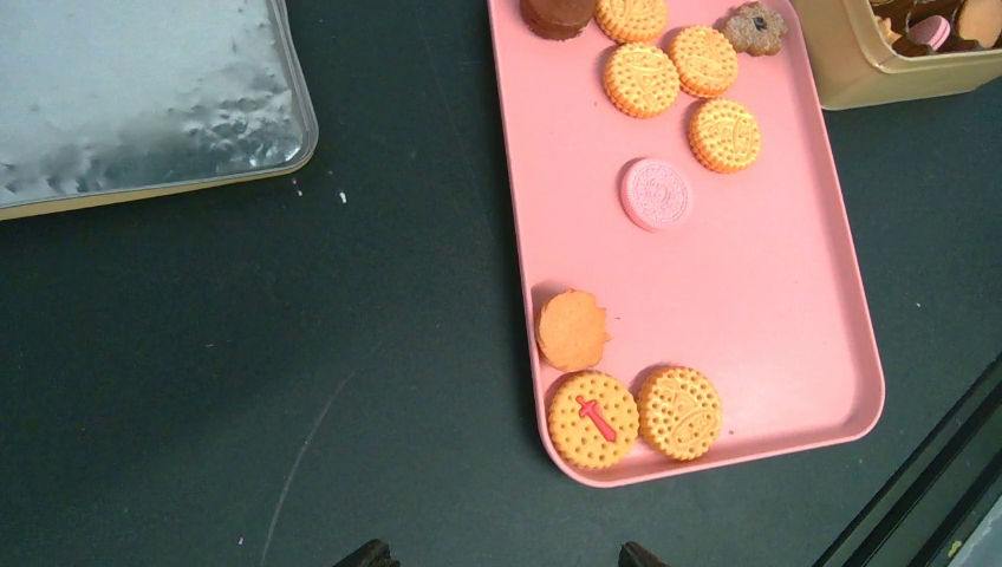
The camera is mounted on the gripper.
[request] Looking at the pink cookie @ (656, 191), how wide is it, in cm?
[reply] Approximately 4.3 centimetres
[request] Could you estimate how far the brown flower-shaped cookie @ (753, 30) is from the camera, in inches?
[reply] Approximately 13.2 inches
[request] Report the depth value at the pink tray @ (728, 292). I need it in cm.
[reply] Approximately 30.3 centimetres
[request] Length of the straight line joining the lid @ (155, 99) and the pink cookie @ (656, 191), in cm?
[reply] Approximately 26.0 centimetres
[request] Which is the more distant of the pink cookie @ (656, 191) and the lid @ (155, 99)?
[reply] The pink cookie
